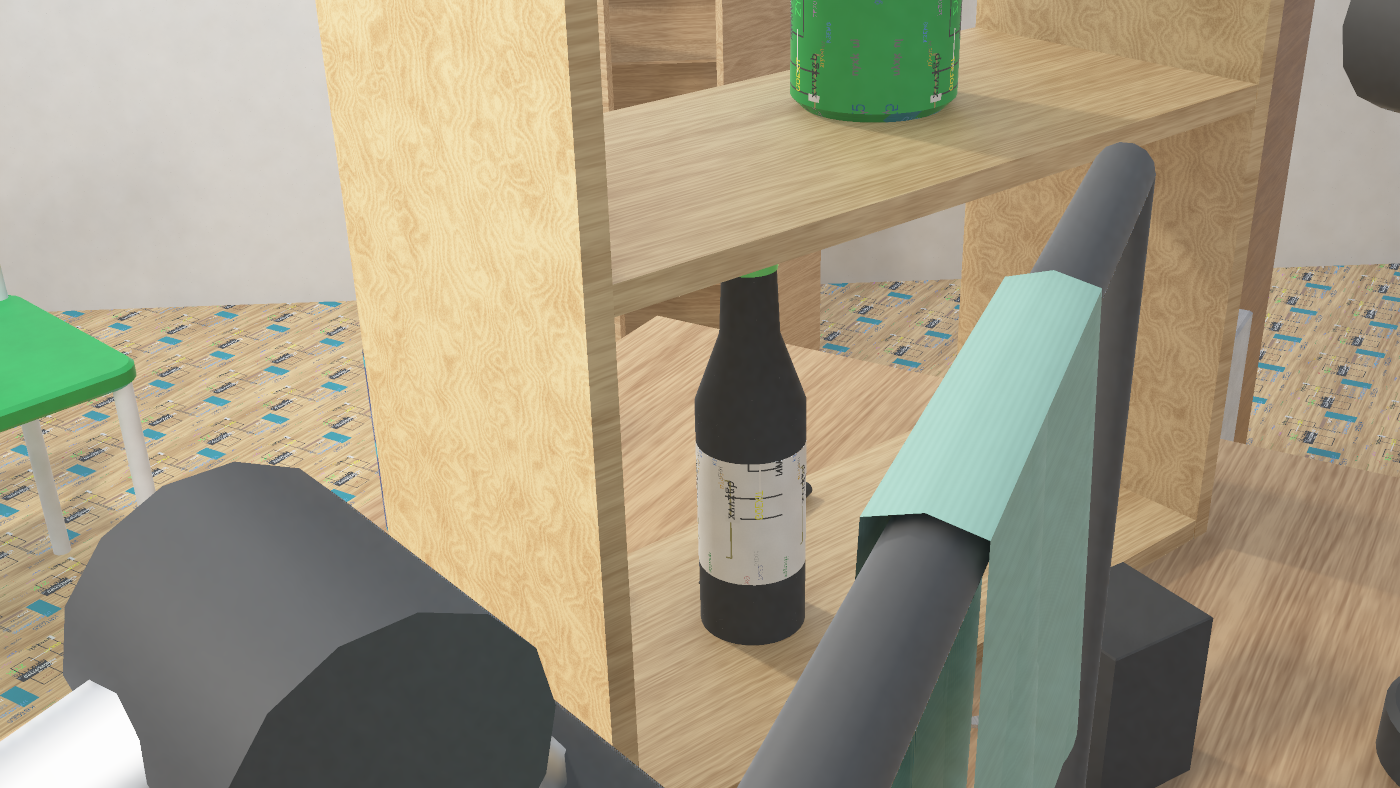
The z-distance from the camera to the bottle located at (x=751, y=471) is 0.774 metres.
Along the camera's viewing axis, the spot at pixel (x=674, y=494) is 1.003 metres out.
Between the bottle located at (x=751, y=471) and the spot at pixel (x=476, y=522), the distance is 0.154 metres.
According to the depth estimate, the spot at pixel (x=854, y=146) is 0.723 metres from the camera.
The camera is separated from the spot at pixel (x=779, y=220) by 0.629 metres.
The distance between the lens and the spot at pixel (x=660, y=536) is 0.955 metres.
